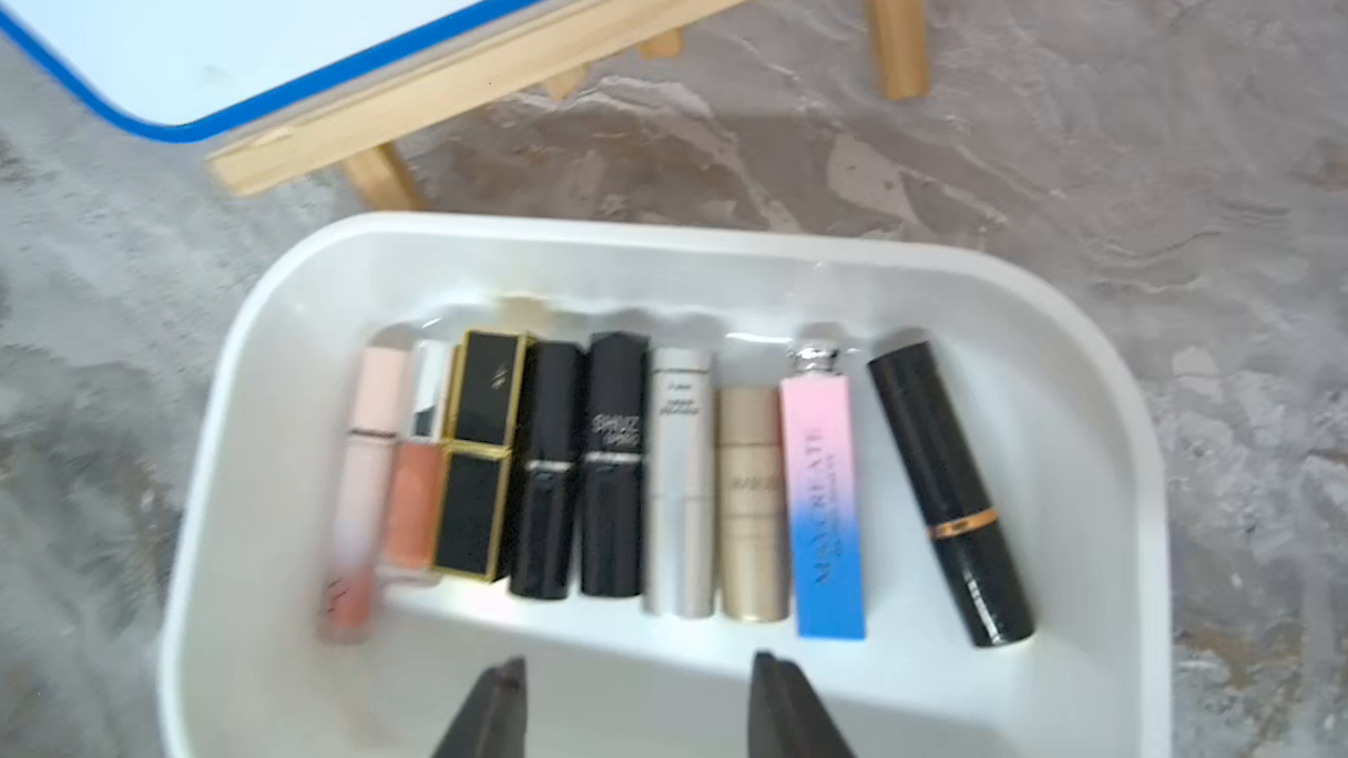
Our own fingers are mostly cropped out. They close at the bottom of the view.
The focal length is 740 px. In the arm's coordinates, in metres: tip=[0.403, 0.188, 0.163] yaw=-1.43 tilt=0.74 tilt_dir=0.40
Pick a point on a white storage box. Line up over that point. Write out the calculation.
White storage box: at (1010, 749)
Spot straight below the gripper: (768, 589)
Gap right in the image ≈ 0.064 m
Gap up in the image ≈ -0.038 m
Image right, in the arm's axes = (cos(yaw), sin(yaw)) = (cos(-1.43), sin(-1.43)) = (0.140, -0.990)
Image up, in the arm's axes = (-sin(yaw), cos(yaw)) = (0.990, 0.140)
Move = gap right * image right + gap up * image up = 0.064 * (0.140, -0.990) + (-0.038) * (0.990, 0.140) = (-0.029, -0.069) m
Target = tip + move = (0.403, 0.188) + (-0.029, -0.069) = (0.374, 0.119) m
Distance to move = sqrt((-0.029)^2 + (-0.069)^2) = 0.075 m
Already lined up (within 0.02 m)? 0.075 >= 0.02, so no
